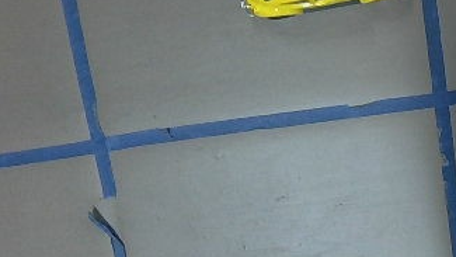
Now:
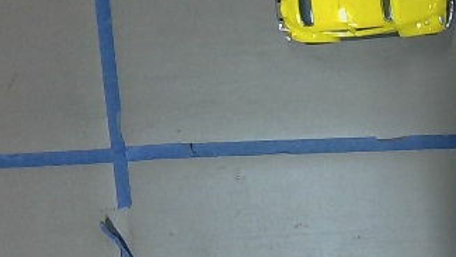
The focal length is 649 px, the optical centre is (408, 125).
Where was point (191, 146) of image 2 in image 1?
[169, 131]
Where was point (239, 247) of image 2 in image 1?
[225, 225]
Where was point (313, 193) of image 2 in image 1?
[292, 165]
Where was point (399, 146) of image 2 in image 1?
[371, 111]
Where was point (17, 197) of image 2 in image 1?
[6, 196]
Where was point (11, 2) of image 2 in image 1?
out of view
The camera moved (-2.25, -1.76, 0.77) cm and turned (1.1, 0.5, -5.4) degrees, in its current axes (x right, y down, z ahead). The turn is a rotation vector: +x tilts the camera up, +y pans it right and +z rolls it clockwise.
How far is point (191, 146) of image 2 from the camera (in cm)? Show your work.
In image 1: (169, 131)
Lens distortion: small
Corrected for the turn = (169, 131) rotated by (-1.1, -0.5, 5.4) degrees = (162, 121)
Disparity in x = 162 - 191 = -29 px
Pixels from centre = 162 - 408 = -246 px
Depth = (focal length * move right - pixels from centre * move ahead) / disparity = (649 * (-2.25) - (-246) * 0.77) / (-29) = (-1460.25 - (-189.42)) / (-29) = -1270.83 / (-29) = 43.8 cm
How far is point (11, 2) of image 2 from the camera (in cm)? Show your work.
In image 1: out of view, so can't triangulate
Depth ≈ 43.8 cm
